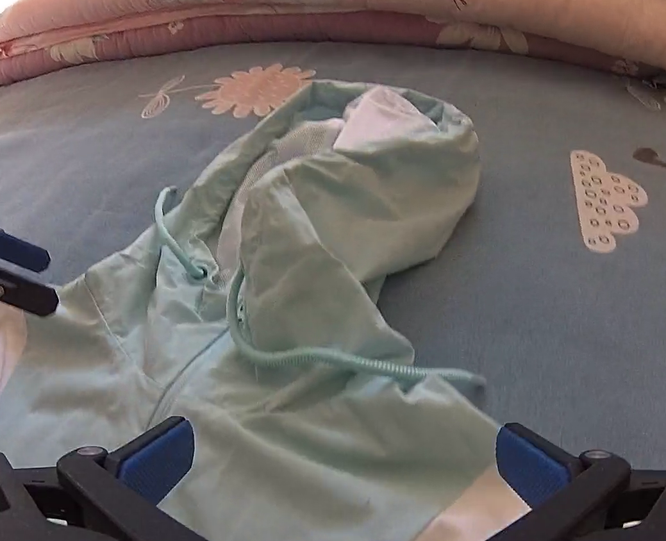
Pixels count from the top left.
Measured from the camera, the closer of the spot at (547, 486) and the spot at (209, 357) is the spot at (547, 486).
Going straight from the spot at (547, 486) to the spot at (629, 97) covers 38cm.
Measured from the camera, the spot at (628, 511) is 7cm away.
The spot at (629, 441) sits 17cm from the camera.
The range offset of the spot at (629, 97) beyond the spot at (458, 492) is 17cm.
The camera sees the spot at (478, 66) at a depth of 40cm.
